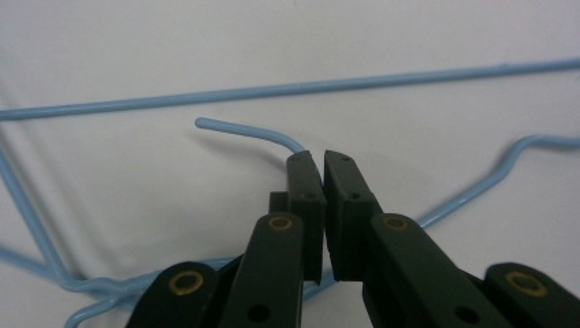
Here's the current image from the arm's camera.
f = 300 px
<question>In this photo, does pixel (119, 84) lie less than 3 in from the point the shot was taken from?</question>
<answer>No.</answer>
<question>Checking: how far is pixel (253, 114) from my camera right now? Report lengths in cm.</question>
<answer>13.8 cm.</answer>
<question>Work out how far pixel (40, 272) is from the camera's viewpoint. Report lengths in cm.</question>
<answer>12.3 cm.</answer>
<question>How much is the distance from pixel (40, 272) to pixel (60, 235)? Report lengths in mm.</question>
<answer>16 mm.</answer>
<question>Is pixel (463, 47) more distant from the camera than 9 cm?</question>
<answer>Yes.</answer>
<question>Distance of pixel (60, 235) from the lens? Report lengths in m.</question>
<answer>0.127 m.</answer>
